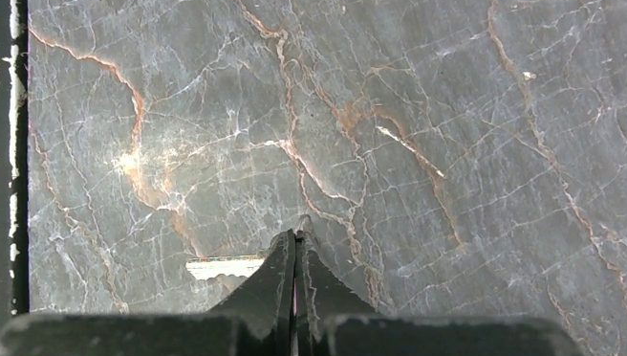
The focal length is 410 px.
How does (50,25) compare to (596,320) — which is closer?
(596,320)

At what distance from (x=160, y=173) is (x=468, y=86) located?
0.13 meters

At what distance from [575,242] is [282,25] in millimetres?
148

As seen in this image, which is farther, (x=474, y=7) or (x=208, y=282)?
(x=474, y=7)

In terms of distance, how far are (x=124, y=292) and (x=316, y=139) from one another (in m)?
0.10

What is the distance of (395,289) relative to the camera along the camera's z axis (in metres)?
0.16

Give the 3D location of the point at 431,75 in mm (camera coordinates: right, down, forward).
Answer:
(49, -43, 175)

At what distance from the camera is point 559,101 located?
17.3 cm

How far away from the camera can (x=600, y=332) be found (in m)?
0.16

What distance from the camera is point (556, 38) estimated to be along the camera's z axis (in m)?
0.18

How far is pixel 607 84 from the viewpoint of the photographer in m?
0.17

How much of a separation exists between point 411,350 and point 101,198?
0.538 ft

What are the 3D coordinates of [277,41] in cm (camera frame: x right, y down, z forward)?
(-1.5, -5.8, 17.8)

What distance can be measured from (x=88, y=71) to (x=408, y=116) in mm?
137

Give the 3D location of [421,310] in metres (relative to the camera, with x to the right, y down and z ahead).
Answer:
(0.042, 0.051, 0.159)

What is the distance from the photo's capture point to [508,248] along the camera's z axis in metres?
0.16

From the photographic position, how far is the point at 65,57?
0.579 ft

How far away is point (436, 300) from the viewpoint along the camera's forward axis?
159 millimetres

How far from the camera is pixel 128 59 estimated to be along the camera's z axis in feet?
0.58

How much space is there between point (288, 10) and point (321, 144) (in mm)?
61
